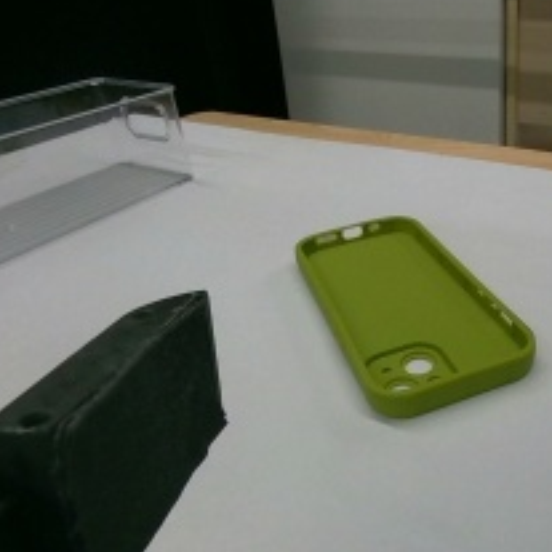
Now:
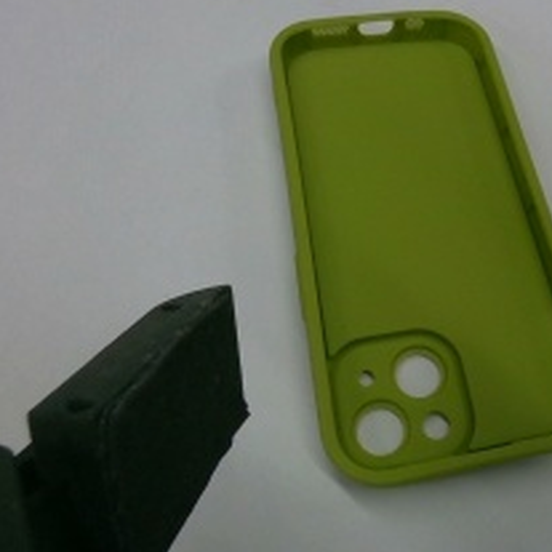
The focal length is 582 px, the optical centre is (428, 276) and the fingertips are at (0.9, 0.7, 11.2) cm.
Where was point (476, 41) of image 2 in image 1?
[412, 226]
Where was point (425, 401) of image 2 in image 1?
[425, 374]
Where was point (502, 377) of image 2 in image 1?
[469, 351]
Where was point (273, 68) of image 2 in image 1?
[298, 259]
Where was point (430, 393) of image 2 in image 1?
[428, 371]
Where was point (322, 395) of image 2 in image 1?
[363, 378]
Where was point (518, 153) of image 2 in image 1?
[452, 263]
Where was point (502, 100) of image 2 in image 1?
[436, 246]
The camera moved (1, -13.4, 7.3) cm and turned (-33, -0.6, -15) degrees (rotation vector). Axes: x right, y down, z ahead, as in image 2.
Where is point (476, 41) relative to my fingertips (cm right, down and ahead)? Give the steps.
Same point in image 1: (412, 226)
Lens distortion: small
With the camera's turn undone = (412, 226) rotated by (33, 0.6, 15) degrees = (485, -175)
Shift in y = -175 - 41 = -216 px
Pixels from centre = -175 - 276 = -451 px
Depth = (focal length * move down - pixels from centre * move ahead) / shift = (582 * (-13.4) - (-451) * 7.3) / (-216) = (-7798.8 - (-3292.3)) / (-216) = -4506.5 / (-216) = 20.9 cm
Right of the camera = (x - centre x) * depth / focal length = (476 - 428) * 20.9 / 582 = 1.7 cm
Down from the camera = (y - centre y) * depth / focal length = (41 - 276) * 20.9 / 582 = -8.4 cm
From the fingertips = (right, down, depth) - fingertips = (1.7, -8.4, 20.9) - (0.9, 0.7, 11.2) = (0.8, -9.1, 9.7) cm
Would the fingertips close on that exact spot? no
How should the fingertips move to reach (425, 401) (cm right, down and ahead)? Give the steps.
Same point in image 1: (425, 374)
Lens distortion: small
With the camera's turn undone = (425, 374) rotated by (33, 0.6, 15) degrees = (451, 24)
Shift in y = 24 - 401 = -377 px
Pixels from centre = 24 - 276 = -252 px
Depth = (focal length * move down - pixels from centre * move ahead) / shift = (582 * (-13.4) - (-252) * 7.3) / (-377) = (-7798.8 - (-1839.6)) / (-377) = -5959.2 / (-377) = 15.8 cm
Right of the camera = (x - centre x) * depth / focal length = (425 - 428) * 15.8 / 582 = -0.1 cm
Down from the camera = (y - centre y) * depth / focal length = (401 - 276) * 15.8 / 582 = 3.4 cm
From the fingertips = (right, down, depth) - fingertips = (-0.1, 3.4, 15.8) - (0.9, 0.7, 11.2) = (-1.0, 2.7, 4.6) cm
Would the fingertips close on that exact spot? no
